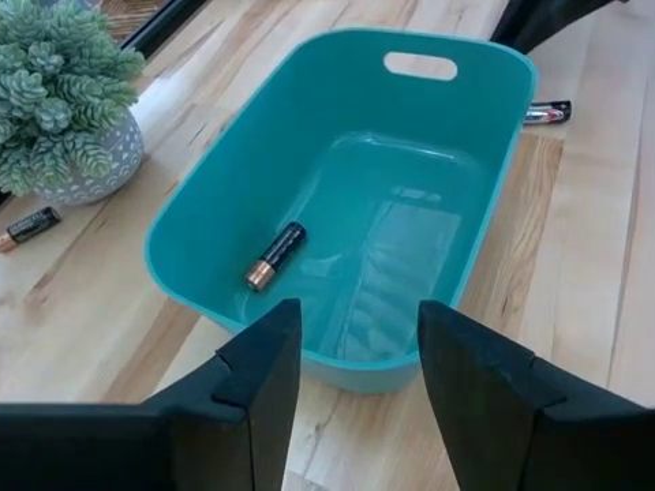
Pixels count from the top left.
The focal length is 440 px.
The 3D distance between the spot at [266, 464] and the spot at [208, 378] comes to 1.8 centimetres.
Looking through the camera, the spot at [115, 465] is about 3.5 centimetres away.
In the comparison between the spot at [266, 464] and the spot at [190, 304], the closer to the camera is the spot at [266, 464].
The spot at [393, 407] appears at a camera distance of 22.3 centimetres.
Of the spot at [311, 105] and the spot at [208, 378], the camera is closer to the spot at [208, 378].
Measured from the camera, the spot at [187, 397] is 6.0 centimetres away.
The distance separating the spot at [187, 397] and the spot at [311, 105] is roughly 26.5 centimetres.
